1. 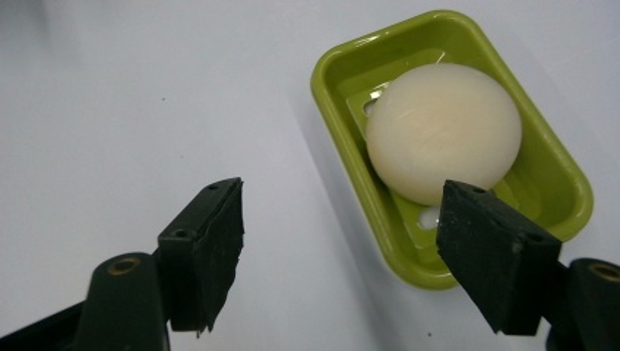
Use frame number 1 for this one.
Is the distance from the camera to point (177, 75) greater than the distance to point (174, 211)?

yes

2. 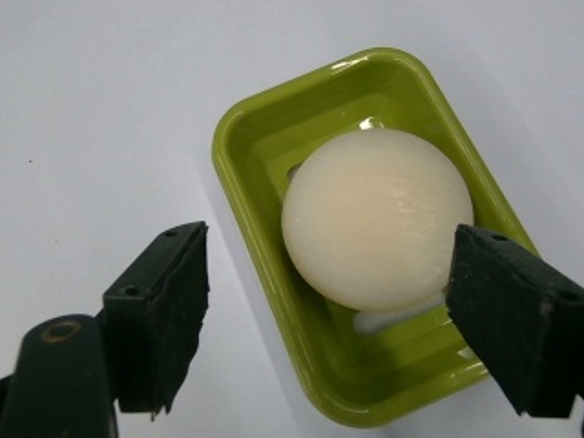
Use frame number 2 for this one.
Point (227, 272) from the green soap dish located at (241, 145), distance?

about 5.7 centimeters

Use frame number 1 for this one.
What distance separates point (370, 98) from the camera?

about 18.6 centimeters

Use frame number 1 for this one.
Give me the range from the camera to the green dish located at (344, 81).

about 18.3 centimeters

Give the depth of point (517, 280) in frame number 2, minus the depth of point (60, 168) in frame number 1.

-13.4 centimeters

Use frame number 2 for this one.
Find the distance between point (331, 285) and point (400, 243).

about 2.7 centimeters

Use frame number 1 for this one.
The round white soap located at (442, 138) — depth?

about 13.8 centimeters

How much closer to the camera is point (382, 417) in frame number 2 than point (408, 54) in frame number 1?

5.0 centimeters

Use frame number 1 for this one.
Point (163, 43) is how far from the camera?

about 23.0 centimeters

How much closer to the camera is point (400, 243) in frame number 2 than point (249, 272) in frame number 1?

4.1 centimeters

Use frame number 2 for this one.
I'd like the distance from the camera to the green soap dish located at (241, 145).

about 16.7 centimeters

